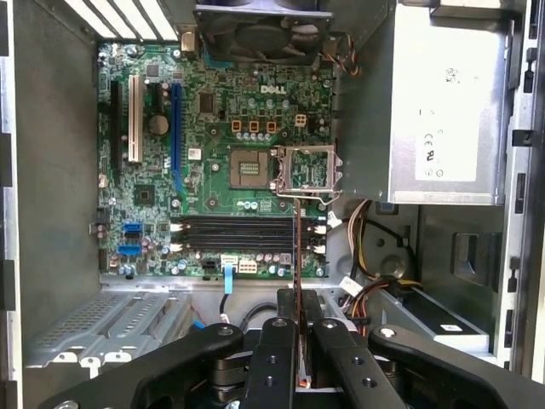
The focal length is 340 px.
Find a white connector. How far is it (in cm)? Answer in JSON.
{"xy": [134, 80], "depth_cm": 33.4}
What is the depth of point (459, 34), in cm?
21.9
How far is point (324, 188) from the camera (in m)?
0.342
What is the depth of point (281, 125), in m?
0.357
